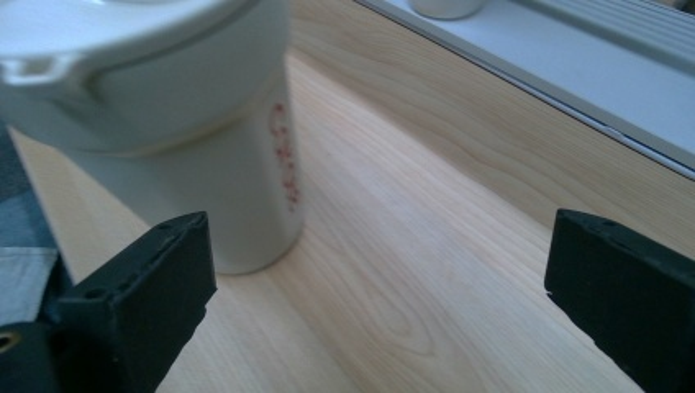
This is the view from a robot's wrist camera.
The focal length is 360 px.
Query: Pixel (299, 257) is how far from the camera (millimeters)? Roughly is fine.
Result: Roughly 195 mm from the viewpoint.
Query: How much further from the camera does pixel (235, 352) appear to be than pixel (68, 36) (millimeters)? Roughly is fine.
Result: Pixel (235, 352) sits 97 mm further back.
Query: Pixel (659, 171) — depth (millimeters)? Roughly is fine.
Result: Maybe 219 mm.
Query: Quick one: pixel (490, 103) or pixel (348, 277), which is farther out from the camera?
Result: Pixel (490, 103).
